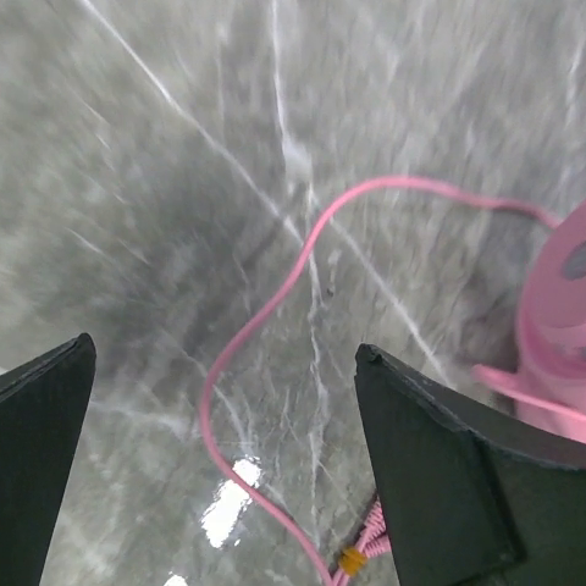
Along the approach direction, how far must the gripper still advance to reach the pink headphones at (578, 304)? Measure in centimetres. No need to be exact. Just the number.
3
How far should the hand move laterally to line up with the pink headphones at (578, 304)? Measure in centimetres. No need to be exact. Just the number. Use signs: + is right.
13
